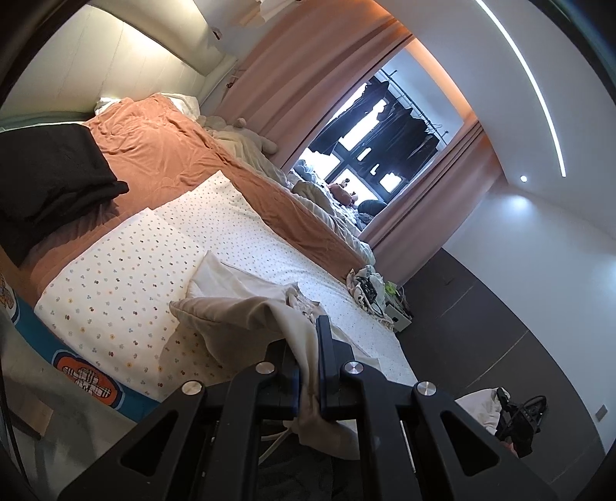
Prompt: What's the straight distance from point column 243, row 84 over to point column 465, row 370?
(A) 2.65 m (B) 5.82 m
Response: (A) 2.65 m

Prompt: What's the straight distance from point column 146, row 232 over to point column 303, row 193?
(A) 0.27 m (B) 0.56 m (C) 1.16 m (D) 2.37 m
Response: (C) 1.16 m

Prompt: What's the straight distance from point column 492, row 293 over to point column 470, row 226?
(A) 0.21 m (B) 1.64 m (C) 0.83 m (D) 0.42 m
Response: (C) 0.83 m

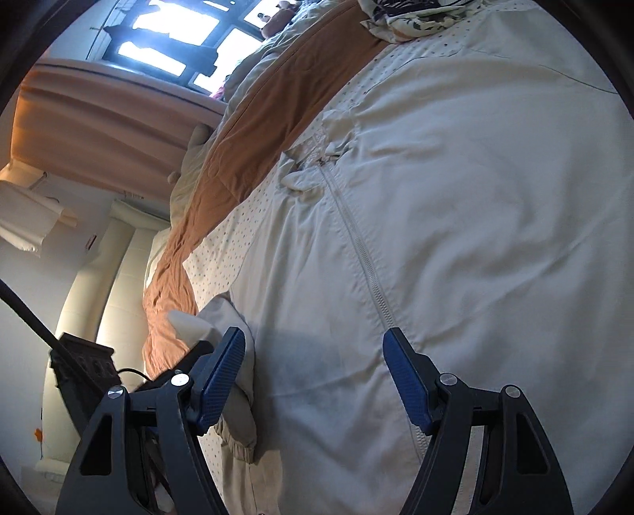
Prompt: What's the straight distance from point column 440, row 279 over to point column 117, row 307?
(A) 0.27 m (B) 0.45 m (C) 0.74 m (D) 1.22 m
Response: (D) 1.22 m

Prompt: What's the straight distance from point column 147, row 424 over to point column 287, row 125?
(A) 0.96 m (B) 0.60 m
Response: (B) 0.60 m

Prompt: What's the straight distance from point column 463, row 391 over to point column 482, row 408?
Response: 0.01 m.

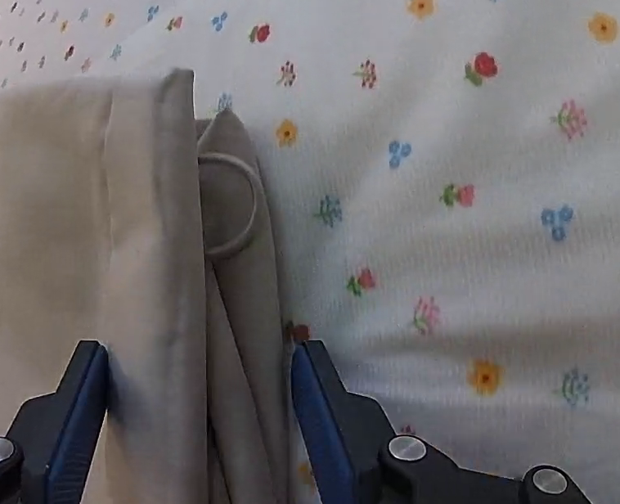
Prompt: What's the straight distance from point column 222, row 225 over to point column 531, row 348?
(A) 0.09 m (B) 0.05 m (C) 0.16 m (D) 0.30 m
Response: (A) 0.09 m

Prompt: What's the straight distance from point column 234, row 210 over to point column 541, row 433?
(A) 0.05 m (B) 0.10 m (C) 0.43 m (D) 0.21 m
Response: (B) 0.10 m

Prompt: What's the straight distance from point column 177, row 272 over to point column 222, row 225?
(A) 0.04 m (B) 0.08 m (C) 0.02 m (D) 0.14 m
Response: (C) 0.02 m

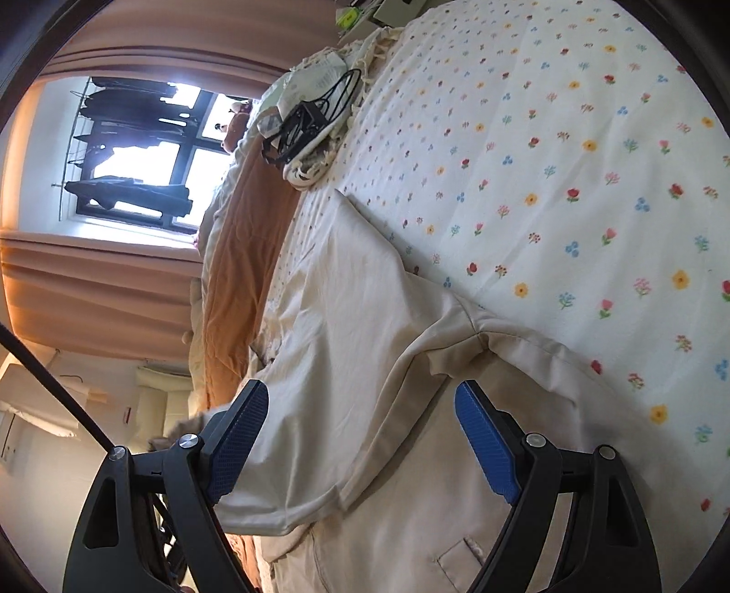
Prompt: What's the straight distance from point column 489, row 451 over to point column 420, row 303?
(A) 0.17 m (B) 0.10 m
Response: (B) 0.10 m

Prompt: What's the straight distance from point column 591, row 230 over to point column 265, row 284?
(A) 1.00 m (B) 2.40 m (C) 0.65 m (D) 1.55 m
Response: (C) 0.65 m

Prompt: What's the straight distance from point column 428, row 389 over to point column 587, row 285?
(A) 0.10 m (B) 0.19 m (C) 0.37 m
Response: (A) 0.10 m

